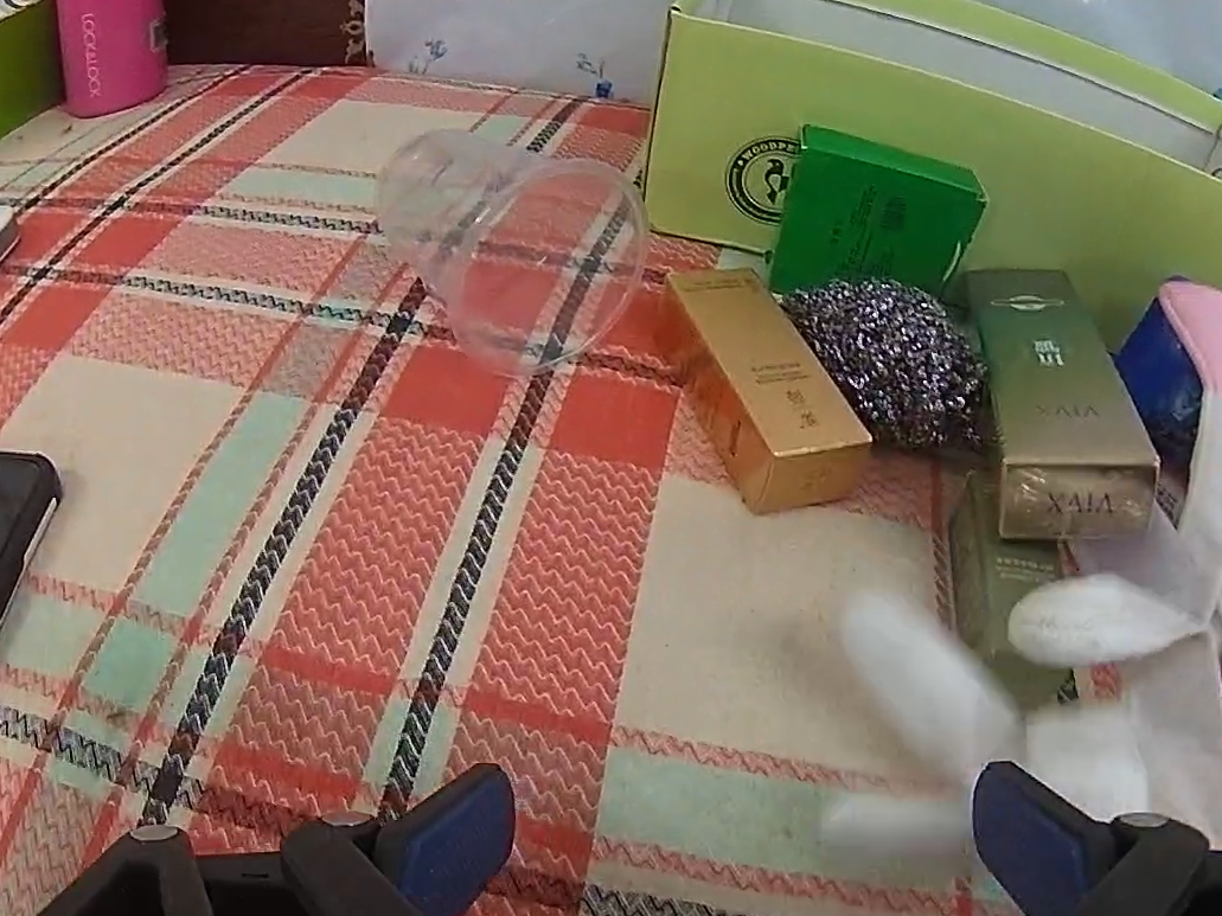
**Which side of the image would the pink bottle move toward on its way to the brown box at pixel <789, 440>, the left or the right?**
right

**Is the brown box at pixel <789, 440> too wide to be grasped by fingers that can open only to 5.2 cm? (Y/N)**
N.

**In the frame, which way do you look from the brown box at pixel <789, 440> to find the pink bottle: down or up?**
up

**which way does the pink bottle move in the image to get to the smaller green box at pixel <869, 210>, up or down?**
down

**Someone wants to drag the pink bottle to the smaller green box at pixel <869, 210>. Do they drag it right or left in the picture?**
right

